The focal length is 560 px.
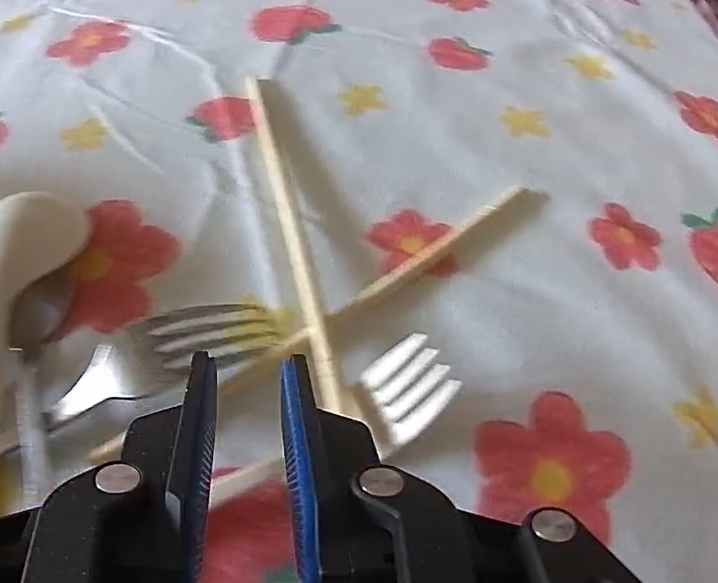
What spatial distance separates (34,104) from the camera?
252 millimetres

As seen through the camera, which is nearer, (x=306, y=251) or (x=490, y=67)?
(x=306, y=251)

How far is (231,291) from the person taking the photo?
194mm

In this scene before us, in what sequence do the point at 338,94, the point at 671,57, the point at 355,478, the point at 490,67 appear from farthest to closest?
the point at 671,57, the point at 490,67, the point at 338,94, the point at 355,478

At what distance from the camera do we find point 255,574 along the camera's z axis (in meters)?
0.141

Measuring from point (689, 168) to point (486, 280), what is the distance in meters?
0.146

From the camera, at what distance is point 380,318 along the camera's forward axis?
192 millimetres

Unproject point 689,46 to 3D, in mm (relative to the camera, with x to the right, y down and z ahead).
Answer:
(253, -165, 330)

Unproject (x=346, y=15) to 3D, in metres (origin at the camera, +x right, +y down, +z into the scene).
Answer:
(-0.003, -0.166, 0.311)

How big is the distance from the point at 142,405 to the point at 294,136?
0.449ft

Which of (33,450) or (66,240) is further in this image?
(66,240)

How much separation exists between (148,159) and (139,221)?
3.7 centimetres

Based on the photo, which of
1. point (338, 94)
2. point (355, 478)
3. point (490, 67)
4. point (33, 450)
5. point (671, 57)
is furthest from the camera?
point (671, 57)

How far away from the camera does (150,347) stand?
16.2 centimetres

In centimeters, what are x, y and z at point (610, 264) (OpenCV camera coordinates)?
(10.3, -0.8, 21.1)

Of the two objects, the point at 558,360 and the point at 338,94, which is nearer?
the point at 558,360

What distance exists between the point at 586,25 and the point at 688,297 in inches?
8.52

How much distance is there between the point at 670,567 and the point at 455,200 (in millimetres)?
163

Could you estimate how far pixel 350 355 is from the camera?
7.19 inches

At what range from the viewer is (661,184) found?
241 mm

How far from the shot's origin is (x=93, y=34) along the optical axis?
0.295 meters

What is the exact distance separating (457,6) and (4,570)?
365mm

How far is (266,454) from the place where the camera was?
161 millimetres
